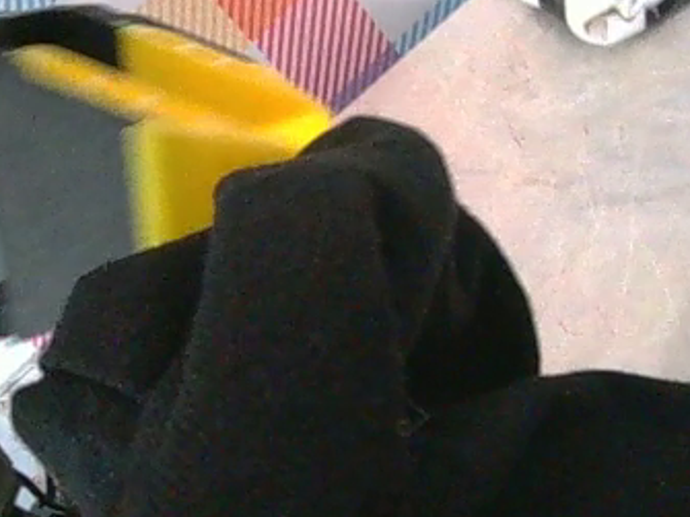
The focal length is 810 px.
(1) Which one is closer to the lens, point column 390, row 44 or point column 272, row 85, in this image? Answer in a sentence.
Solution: Point column 272, row 85 is closest.
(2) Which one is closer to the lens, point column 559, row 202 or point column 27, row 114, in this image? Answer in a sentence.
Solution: Point column 27, row 114 is closest.
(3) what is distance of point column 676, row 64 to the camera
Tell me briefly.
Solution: 18.1 inches or so.
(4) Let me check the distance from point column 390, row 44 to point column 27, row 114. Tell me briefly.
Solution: Around 23.5 inches.
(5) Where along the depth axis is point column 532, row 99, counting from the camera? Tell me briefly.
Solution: Somewhere near 20.4 inches.
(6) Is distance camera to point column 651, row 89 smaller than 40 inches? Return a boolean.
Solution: true
